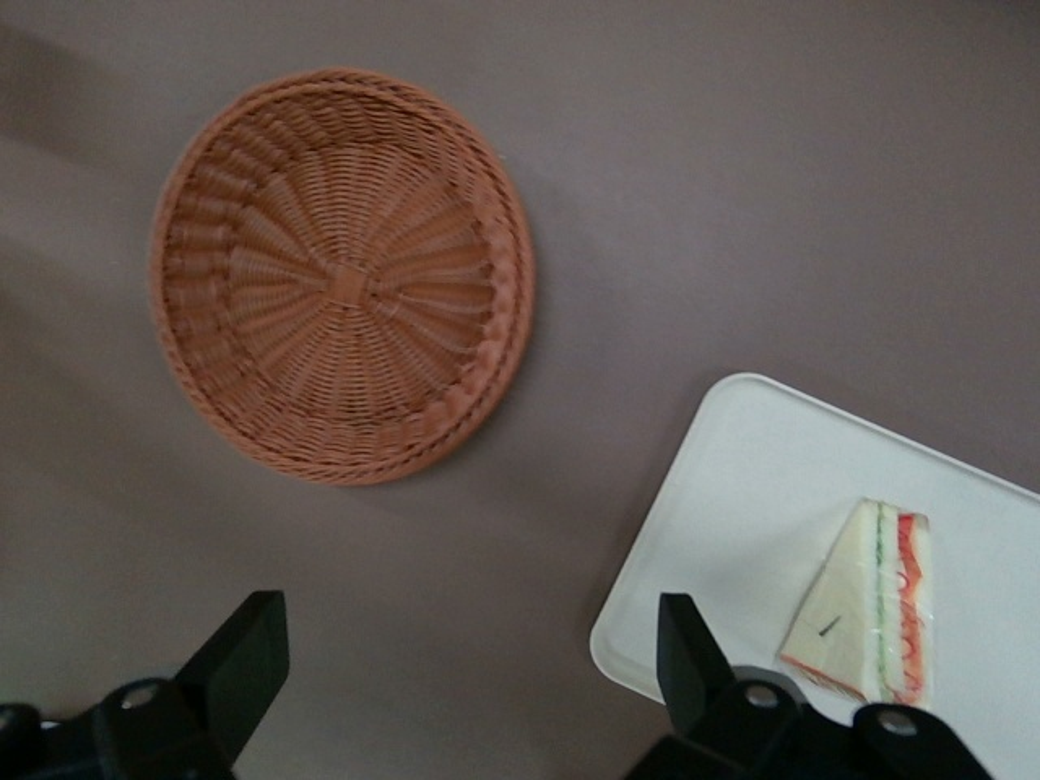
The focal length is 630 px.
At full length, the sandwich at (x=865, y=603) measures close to 13.6 cm.
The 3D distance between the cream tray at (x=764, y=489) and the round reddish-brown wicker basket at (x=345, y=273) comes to 35.9 cm.
